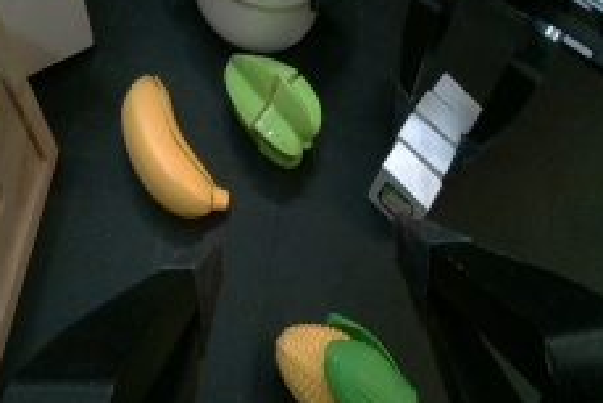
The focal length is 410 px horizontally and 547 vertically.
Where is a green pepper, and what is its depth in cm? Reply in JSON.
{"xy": [280, 106], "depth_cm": 29.2}
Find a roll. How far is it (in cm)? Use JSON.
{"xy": [441, 135], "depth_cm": 29.4}
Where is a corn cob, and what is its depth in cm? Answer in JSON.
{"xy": [346, 383], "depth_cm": 22.0}
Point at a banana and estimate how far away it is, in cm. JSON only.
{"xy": [167, 146], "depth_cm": 26.7}
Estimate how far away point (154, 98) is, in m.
0.278
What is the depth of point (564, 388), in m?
0.071
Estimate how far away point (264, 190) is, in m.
0.304
